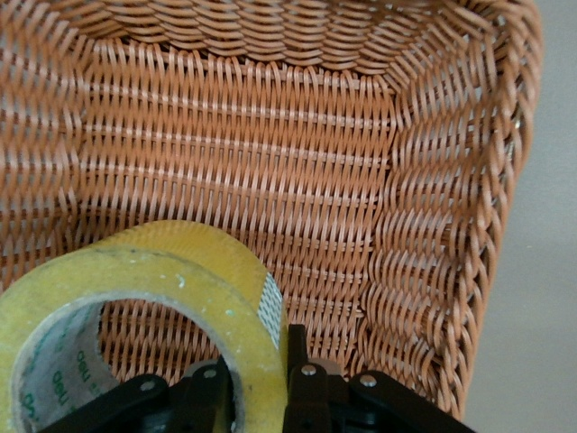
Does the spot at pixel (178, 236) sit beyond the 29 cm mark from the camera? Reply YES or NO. NO.
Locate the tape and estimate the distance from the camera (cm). (135, 279), 10.4 cm
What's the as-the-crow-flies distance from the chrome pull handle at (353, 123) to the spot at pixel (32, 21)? Not in the image.
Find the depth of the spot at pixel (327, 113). About 19.7 cm.
